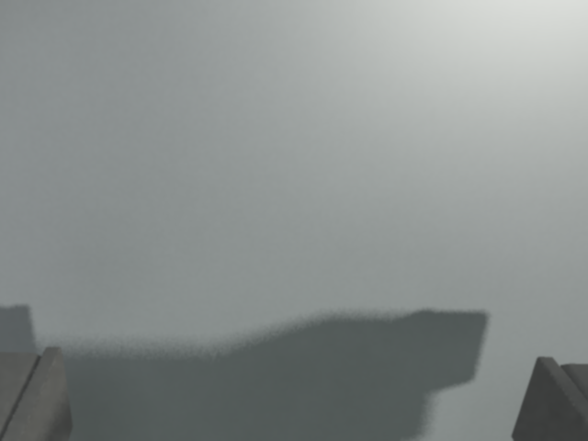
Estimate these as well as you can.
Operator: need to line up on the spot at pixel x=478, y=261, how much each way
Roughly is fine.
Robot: Right by 3 cm, then up by 1 cm
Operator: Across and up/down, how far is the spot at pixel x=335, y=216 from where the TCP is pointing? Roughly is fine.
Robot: Right by 1 cm, then up by 2 cm
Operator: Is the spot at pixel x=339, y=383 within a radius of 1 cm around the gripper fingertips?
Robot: No
